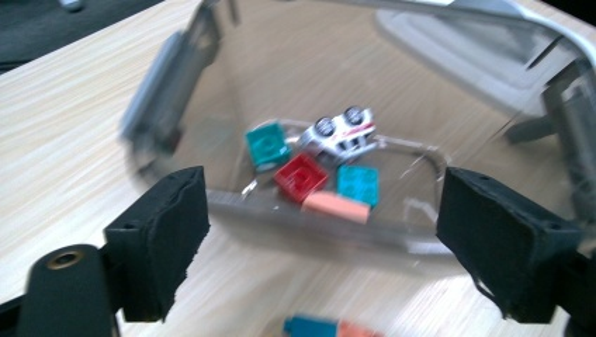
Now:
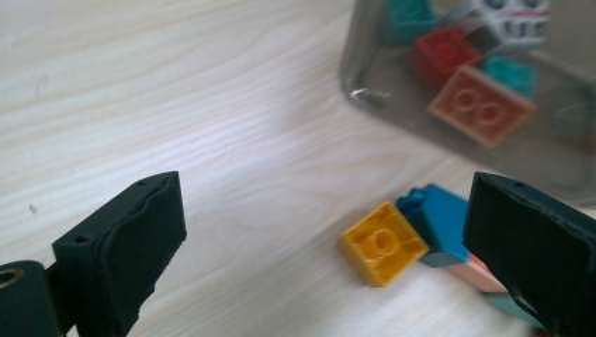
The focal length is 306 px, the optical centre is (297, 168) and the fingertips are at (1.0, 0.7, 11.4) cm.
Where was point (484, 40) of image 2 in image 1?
[329, 158]
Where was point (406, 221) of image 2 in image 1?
out of view
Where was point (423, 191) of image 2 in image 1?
[290, 323]
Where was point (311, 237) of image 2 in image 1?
out of view
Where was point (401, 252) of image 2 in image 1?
out of view
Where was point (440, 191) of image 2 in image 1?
[303, 321]
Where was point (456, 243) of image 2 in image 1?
out of view
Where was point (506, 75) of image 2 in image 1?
[353, 183]
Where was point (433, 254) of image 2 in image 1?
out of view
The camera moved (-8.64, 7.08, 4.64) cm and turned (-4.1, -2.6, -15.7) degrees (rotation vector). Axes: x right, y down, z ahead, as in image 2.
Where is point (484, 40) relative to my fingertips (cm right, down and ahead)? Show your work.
Same point in image 1: (329, 158)
Lens distortion: small
With the camera's turn undone = (329, 158) rotated by (4.1, 2.6, 15.7) degrees = (348, 147)
Disparity in x = 348 - 484 = -136 px
Pixels from centre = 348 - 297 = 51 px
Depth = (focal length * move right - pixels from centre * move ahead) / disparity = (306 * (-8.64) - 51 * 4.64) / (-136) = (-2643.84 - 236.64) / (-136) = -2880.48 / (-136) = 21.2 cm
Right of the camera: about 13.1 cm
Down from the camera: about -9.0 cm
From the fingertips = (right, down, depth) - fingertips = (13.1, -9.0, 21.2) - (1.0, 0.7, 11.4) = (12.1, -9.7, 9.8) cm
If I closed now, would that point be between the fingertips? no
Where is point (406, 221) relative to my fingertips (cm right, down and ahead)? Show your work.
Same point in image 1: out of view, so can't triangulate
Estimated depth: about 16.9 cm
Right of the camera = (x - centre x) * depth / focal length = (406 - 297) * 16.9 / 306 = 6.0 cm
Down from the camera = (y - centre y) * depth / focal length = (221 - 168) * 16.9 / 306 = 2.9 cm
From the fingertips = (right, down, depth) - fingertips = (6.0, 2.9, 16.9) - (1.0, 0.7, 11.4) = (5.0, 2.2, 5.5) cm
If I closed now, would that point be between the fingertips? no
